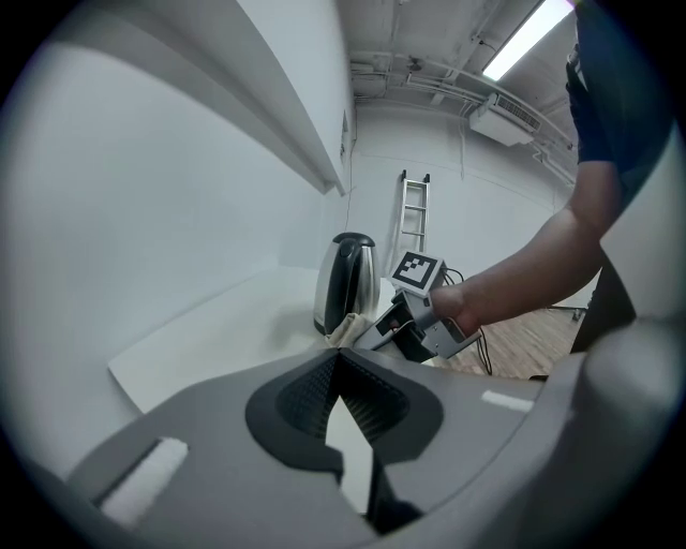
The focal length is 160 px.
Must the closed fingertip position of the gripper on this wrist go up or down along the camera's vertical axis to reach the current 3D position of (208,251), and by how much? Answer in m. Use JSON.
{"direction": "up", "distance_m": 0.114}

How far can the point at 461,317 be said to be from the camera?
0.553ft

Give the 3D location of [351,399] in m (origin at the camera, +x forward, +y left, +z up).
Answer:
(0.089, -0.006, -0.083)

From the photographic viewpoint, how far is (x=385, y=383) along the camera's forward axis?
0.064 m

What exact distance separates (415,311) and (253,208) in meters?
0.647

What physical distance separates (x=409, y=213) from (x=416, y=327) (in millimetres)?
2286

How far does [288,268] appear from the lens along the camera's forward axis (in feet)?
2.652

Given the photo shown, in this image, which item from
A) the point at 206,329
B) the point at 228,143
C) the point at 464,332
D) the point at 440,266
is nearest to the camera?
the point at 464,332

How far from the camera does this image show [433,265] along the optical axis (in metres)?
0.208

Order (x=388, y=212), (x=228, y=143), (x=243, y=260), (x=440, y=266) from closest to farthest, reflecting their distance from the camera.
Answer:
(x=440, y=266) → (x=228, y=143) → (x=243, y=260) → (x=388, y=212)

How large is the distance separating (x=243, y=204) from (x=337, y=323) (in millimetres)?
533

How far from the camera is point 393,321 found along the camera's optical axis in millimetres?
223

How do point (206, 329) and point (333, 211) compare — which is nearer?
point (206, 329)

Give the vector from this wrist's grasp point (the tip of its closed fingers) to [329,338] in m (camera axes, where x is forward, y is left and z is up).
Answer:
(0.163, 0.030, -0.063)

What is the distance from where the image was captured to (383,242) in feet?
7.445

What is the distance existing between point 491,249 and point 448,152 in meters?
1.698

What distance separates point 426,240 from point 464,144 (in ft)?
5.873

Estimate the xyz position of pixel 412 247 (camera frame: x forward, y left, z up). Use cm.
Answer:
(221.9, -101.4, 37.0)

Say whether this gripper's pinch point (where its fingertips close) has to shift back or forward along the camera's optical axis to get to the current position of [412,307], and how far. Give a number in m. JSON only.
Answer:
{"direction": "forward", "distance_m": 0.091}

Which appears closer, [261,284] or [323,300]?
[323,300]

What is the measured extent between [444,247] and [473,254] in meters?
0.564

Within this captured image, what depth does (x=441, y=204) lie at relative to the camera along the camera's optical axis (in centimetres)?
205.4

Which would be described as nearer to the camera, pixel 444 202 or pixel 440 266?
pixel 440 266

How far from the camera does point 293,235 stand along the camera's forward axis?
989 mm

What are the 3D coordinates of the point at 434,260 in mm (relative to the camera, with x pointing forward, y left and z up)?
(212, -132, 18)

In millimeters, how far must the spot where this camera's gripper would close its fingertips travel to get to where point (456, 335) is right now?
150

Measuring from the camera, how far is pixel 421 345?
0.211 m
